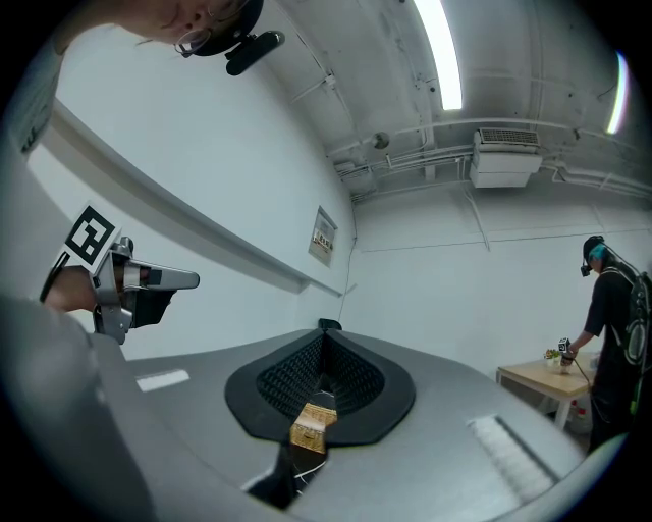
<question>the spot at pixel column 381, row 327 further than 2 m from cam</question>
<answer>Nope</answer>
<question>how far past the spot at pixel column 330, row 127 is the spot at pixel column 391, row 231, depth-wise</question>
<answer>Approximately 0.50 m</answer>
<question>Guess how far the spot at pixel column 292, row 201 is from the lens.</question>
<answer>Approximately 1.20 m</answer>
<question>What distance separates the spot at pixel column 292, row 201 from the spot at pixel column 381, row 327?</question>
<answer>Approximately 1.58 m</answer>
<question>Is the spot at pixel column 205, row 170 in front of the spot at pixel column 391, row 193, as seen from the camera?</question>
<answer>Yep</answer>
